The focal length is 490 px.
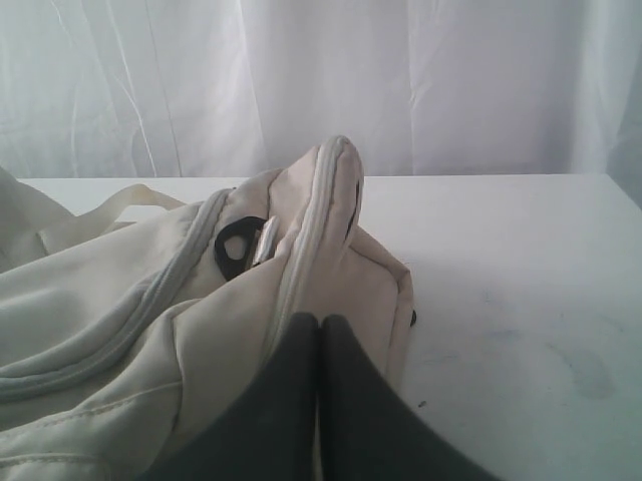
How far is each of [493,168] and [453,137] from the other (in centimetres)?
7.8

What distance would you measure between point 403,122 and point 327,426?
68.2 centimetres

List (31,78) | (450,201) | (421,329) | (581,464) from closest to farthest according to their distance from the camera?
(581,464) → (421,329) → (450,201) → (31,78)

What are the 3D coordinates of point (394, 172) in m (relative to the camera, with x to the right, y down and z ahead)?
(0.116, -0.073, 0.770)

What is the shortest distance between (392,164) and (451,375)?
44.9 cm

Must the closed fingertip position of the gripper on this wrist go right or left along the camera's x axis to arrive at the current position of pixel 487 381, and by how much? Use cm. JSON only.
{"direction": "right", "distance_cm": 11.9}

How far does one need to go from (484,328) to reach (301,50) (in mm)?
479

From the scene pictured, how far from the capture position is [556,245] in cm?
51.1

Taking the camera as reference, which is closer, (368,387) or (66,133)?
(368,387)

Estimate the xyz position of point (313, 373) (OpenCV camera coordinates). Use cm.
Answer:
(-0.1, 2.8, 9.0)

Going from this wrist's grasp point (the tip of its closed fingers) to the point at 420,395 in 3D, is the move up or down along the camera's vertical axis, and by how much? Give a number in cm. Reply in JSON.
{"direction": "down", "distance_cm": 9.1}

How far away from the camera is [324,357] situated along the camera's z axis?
95 mm

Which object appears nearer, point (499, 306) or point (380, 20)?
point (499, 306)

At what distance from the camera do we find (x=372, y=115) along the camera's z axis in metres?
0.737

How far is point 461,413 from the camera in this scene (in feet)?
1.087

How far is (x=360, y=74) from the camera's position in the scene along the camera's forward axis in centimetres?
71.3

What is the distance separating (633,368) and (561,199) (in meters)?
0.290

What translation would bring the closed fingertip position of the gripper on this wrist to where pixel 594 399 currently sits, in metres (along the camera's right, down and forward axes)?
(0.184, 0.088, 0.213)

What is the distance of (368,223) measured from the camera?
58.9cm

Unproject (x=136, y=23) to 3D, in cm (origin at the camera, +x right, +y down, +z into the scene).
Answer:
(-27.8, -29.8, 75.6)

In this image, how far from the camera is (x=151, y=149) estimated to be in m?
0.844

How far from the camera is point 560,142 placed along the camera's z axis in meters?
0.716

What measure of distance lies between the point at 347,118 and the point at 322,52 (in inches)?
4.00

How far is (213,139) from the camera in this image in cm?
80.9

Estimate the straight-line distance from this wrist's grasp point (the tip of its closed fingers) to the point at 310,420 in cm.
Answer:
4.2

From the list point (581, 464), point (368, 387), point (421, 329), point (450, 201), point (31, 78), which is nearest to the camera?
point (368, 387)

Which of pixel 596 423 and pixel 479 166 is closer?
pixel 596 423
